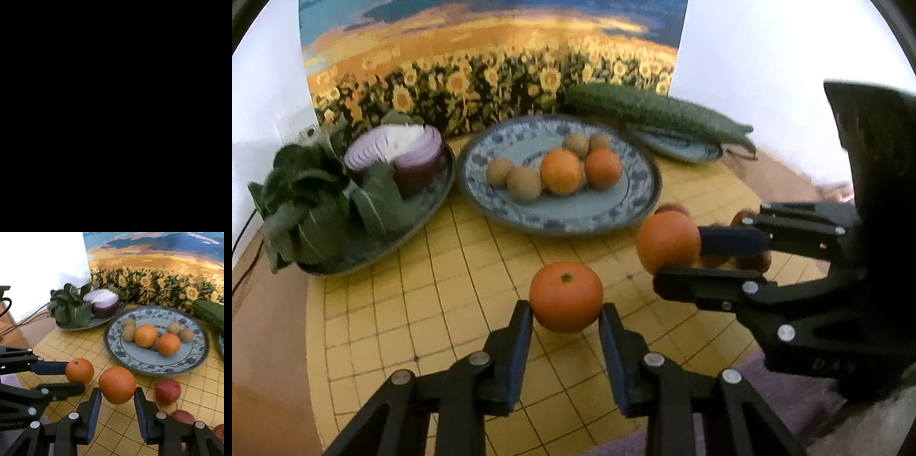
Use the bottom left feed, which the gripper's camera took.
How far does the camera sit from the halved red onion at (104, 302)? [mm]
Maybe 250 mm.

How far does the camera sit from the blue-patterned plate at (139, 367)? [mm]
Maybe 161 mm.

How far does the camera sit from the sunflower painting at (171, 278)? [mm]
Maybe 237 mm.

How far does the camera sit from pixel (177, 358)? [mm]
Maybe 169 mm.

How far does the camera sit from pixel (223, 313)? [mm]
Maybe 159 mm.

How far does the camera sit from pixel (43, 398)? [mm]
Maybe 98 mm.

